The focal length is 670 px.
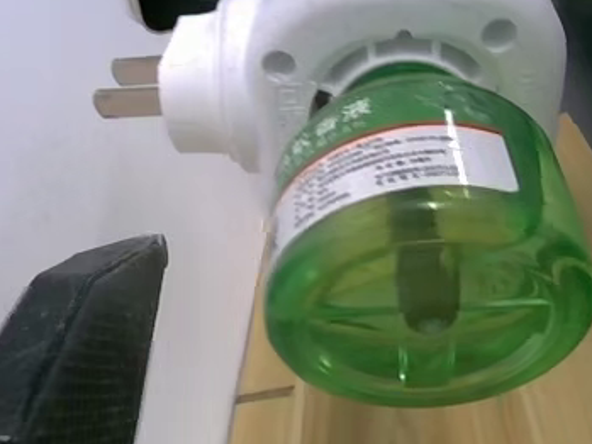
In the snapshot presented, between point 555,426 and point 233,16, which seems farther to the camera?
point 555,426

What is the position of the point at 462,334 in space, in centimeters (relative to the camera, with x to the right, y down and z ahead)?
(2.5, 1.7, 10.1)

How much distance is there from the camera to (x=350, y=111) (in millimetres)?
100

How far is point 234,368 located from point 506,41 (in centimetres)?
39.6

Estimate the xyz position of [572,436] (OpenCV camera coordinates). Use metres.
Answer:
(0.144, 0.113, 0.342)

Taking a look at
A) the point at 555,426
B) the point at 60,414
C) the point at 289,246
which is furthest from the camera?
the point at 555,426

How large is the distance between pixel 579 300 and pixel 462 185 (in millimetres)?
29

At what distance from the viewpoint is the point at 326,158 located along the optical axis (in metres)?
0.096

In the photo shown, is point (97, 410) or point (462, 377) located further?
point (462, 377)

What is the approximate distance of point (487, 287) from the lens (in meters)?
0.094

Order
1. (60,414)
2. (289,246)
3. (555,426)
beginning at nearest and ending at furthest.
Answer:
(60,414) < (289,246) < (555,426)

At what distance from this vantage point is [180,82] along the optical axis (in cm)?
12.2

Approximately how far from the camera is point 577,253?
9.2cm

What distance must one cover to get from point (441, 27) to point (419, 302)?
1.82 inches

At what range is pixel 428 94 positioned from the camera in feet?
0.318

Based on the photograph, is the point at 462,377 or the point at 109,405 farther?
the point at 462,377

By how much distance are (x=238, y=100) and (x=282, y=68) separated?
0.40 inches

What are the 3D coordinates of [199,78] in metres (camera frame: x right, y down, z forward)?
(-0.018, -0.026, 0.121)

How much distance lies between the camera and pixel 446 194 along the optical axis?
8.4cm

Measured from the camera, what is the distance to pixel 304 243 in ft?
0.296

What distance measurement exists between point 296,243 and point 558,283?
39 millimetres

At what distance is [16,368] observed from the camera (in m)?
0.066
